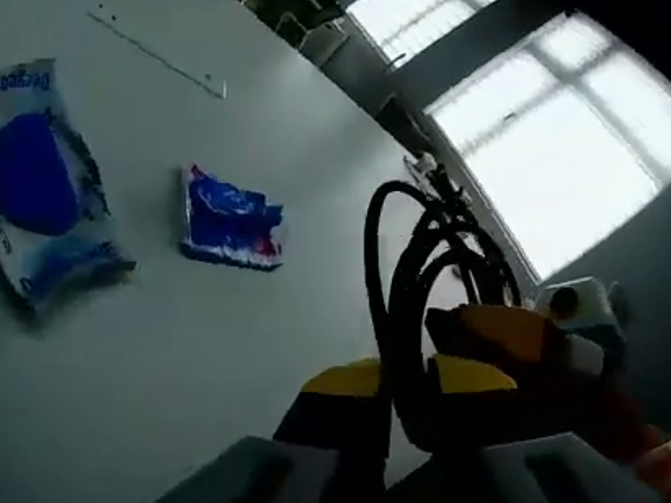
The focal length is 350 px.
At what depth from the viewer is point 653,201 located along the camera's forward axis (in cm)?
148.9

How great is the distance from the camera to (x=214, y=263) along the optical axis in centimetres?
32.3

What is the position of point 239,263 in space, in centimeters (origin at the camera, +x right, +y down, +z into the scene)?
(-10.0, 1.4, 34.6)

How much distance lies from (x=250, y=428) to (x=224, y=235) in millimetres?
187

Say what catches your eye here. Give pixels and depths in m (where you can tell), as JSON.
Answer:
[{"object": "white table", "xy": [124, 356]}, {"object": "thin white strip", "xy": [155, 51], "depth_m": 0.392}, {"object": "flat blue-and-white wipes pack", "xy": [33, 201]}, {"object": "small blue tissue pack", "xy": [232, 221], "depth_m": 0.349}]

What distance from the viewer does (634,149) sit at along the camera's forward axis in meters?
1.633

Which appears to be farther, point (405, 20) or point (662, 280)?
point (405, 20)

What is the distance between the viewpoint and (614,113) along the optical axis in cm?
174.8

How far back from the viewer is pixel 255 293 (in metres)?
0.347

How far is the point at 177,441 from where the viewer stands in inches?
7.62

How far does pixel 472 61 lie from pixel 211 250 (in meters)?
3.077

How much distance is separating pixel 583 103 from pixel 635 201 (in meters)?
0.892

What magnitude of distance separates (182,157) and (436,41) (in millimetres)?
3343

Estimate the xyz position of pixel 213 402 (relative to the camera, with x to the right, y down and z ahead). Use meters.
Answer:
(-0.099, 0.117, 0.238)

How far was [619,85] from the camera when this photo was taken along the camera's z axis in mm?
1721

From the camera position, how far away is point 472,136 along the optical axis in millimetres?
2489

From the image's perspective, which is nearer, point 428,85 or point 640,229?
point 640,229

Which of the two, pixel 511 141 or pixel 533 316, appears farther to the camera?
pixel 511 141
